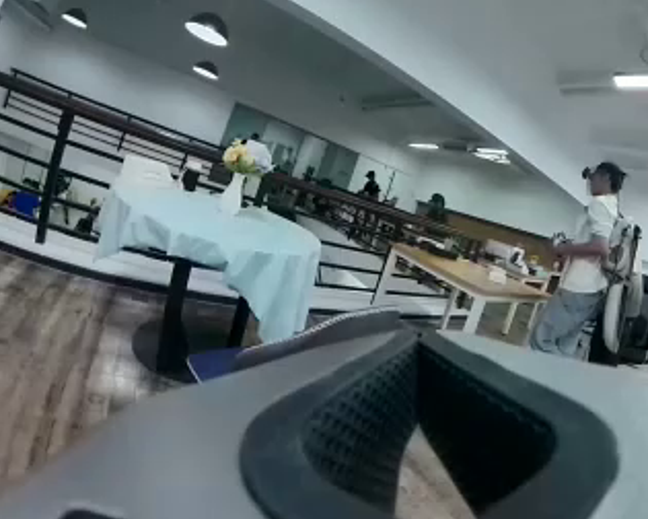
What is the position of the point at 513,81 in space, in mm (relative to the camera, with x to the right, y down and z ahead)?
(2165, -2070, 2777)

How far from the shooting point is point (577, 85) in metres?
2.84

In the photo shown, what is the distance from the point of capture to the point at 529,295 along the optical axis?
1835 millimetres

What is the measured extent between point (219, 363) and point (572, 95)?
16.757ft

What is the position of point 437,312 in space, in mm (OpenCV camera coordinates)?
(1189, 606, 3266)

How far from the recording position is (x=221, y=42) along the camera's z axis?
2960 millimetres

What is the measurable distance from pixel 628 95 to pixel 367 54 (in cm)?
375.8

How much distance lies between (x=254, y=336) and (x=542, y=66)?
450.2 cm

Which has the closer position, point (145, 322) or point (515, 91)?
point (145, 322)

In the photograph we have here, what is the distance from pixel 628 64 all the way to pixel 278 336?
4.64 metres

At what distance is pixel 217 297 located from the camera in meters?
2.23

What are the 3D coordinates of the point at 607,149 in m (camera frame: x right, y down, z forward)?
(5.160, -1.833, 3.904)

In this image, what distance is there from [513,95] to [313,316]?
3.26 m

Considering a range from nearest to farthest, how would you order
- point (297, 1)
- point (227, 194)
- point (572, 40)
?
1. point (227, 194)
2. point (297, 1)
3. point (572, 40)

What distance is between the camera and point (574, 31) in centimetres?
209.2

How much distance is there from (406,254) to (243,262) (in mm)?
1468

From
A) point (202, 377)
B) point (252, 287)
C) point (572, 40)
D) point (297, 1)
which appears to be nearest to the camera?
point (202, 377)

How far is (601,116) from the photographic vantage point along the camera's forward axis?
10.572ft

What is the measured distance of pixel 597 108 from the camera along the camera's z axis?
3076 millimetres

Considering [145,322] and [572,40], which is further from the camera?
[572,40]

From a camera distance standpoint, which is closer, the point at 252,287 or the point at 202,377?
the point at 202,377

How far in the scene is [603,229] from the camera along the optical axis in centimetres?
144.6

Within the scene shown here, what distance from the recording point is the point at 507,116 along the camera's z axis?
287.2 cm
